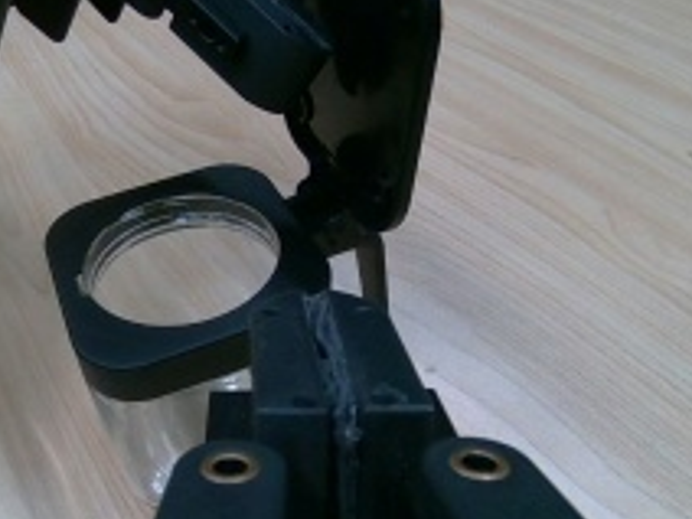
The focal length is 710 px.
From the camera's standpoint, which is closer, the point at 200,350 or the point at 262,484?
the point at 262,484

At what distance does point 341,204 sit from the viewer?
200 millimetres

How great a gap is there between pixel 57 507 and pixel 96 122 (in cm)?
24.6

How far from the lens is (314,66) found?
0.619 feet

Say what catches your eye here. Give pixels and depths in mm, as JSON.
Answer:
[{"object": "hinged lid", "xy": [373, 63], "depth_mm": 179}]

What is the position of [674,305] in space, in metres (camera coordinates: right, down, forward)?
(0.127, 0.019, 0.296)

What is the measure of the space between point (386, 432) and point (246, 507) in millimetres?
20

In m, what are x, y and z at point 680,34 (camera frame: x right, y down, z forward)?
(0.192, -0.130, 0.448)

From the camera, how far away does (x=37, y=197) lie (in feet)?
1.176

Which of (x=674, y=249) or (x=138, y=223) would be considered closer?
(x=138, y=223)

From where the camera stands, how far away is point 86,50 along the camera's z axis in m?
0.470

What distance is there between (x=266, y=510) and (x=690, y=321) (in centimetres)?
26.7

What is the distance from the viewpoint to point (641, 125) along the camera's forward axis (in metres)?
0.384

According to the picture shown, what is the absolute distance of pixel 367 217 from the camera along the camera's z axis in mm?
194

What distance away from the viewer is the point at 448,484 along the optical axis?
0.223 feet

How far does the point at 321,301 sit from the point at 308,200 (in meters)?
0.097

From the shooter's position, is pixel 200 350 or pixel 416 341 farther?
pixel 416 341

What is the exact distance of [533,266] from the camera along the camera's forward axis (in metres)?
0.314
